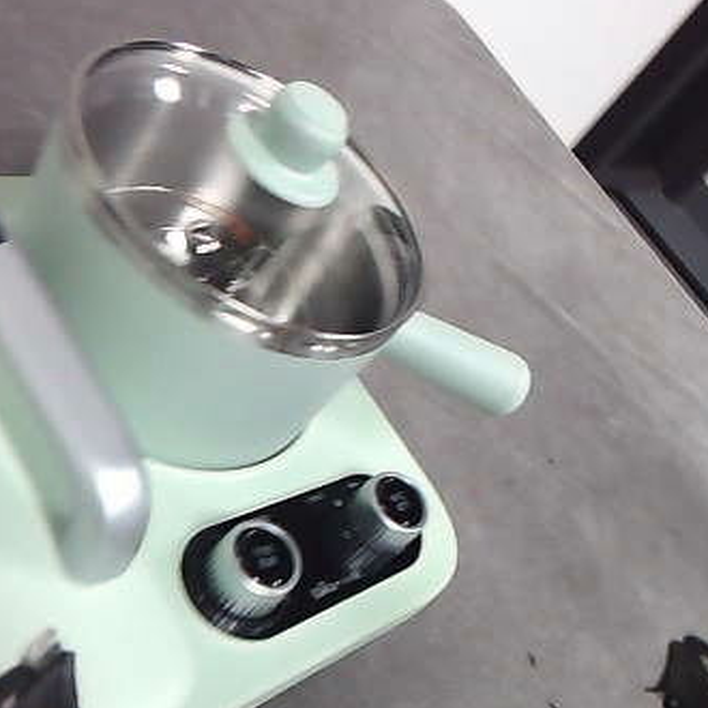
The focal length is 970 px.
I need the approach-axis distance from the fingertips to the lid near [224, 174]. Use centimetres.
Approximately 28 cm.
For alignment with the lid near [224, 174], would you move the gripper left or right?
Hmm, left.
